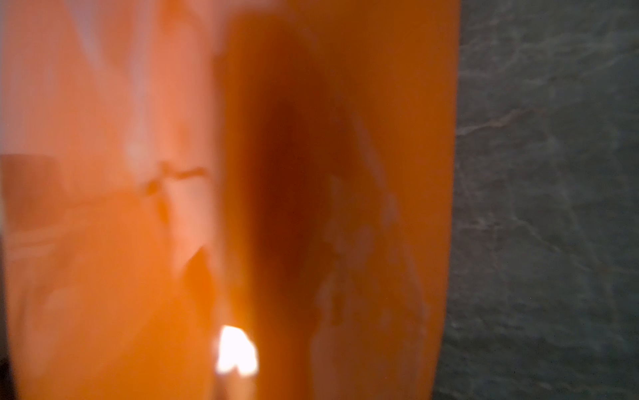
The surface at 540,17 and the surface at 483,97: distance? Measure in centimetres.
2.3 cm
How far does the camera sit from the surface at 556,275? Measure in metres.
0.062 m
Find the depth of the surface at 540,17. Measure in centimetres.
6.3 cm
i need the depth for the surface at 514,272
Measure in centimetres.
6.7 cm
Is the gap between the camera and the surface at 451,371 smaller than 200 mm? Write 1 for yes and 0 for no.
1
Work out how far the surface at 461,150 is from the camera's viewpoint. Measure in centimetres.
7.4 cm
